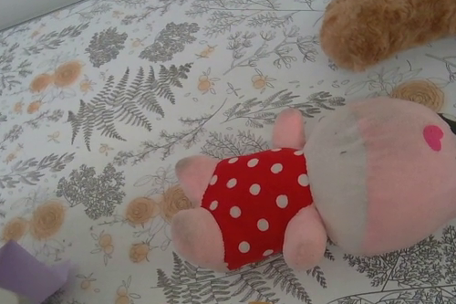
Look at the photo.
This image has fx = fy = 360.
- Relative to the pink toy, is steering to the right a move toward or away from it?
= toward
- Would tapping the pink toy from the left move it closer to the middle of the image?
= no
